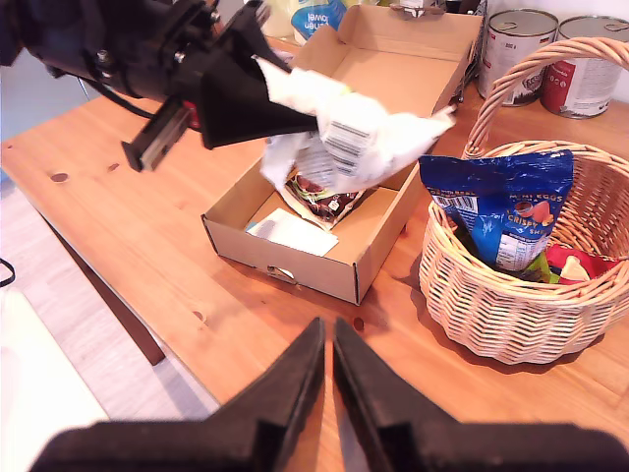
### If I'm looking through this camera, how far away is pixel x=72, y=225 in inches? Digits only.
24.6

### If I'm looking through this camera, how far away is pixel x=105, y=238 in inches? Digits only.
23.6

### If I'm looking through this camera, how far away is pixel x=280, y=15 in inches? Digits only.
37.6

